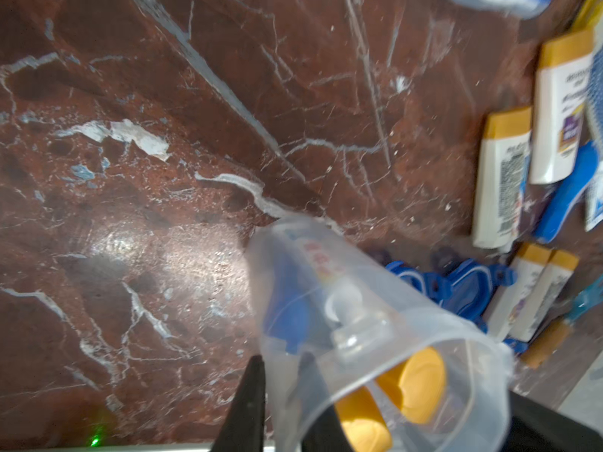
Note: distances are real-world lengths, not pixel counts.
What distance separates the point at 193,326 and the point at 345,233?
0.142m

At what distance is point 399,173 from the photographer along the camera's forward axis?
8.75 inches

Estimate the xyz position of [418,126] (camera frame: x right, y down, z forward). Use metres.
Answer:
(0.095, -0.076, 0.214)

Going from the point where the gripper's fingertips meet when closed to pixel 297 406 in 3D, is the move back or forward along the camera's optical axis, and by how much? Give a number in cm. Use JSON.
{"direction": "back", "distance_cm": 2.2}

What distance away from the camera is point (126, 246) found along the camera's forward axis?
157 mm

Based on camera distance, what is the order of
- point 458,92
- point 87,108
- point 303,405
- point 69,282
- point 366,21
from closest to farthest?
point 303,405 → point 87,108 → point 69,282 → point 366,21 → point 458,92

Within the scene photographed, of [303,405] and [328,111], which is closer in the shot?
[303,405]

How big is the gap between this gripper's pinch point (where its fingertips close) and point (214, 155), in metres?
0.124

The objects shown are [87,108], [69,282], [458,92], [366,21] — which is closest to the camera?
[87,108]

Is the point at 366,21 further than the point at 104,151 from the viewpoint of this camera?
Yes

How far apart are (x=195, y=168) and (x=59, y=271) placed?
0.340ft

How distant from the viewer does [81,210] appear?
0.142 metres

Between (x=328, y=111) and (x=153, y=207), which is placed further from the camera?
(x=328, y=111)

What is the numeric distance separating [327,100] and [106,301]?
0.200 meters

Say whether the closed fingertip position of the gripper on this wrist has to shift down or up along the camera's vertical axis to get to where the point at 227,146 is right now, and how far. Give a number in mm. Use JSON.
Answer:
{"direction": "up", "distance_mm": 99}

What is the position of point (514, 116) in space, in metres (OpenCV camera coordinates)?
(0.174, -0.084, 0.222)

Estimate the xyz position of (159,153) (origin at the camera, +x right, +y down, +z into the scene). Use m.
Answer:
(-0.087, -0.042, 0.148)

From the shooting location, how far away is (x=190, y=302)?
0.613ft

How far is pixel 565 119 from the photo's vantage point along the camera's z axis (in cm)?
24.1

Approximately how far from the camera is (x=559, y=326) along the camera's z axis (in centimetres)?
41.3

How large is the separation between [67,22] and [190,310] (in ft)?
0.572

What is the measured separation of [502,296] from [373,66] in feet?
0.976

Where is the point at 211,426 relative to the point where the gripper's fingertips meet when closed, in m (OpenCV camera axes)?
(-0.080, 0.129, 0.141)

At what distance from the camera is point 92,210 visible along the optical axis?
144 mm

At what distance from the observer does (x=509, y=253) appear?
0.324 metres

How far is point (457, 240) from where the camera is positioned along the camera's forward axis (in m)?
0.281

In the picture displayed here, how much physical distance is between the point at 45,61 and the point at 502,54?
316 millimetres
